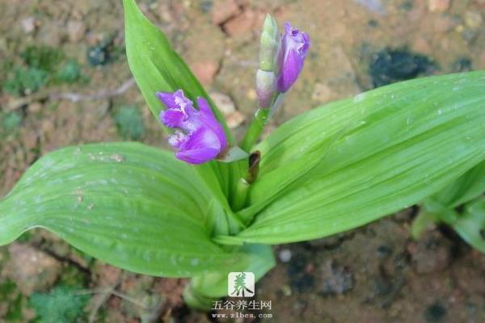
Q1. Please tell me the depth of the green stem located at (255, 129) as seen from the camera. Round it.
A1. Around 17 inches

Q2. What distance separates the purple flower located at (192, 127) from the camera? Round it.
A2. Around 15 inches

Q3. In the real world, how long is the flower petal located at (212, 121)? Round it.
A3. Around 1 inch

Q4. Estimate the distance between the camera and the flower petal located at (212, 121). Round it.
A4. Around 16 inches

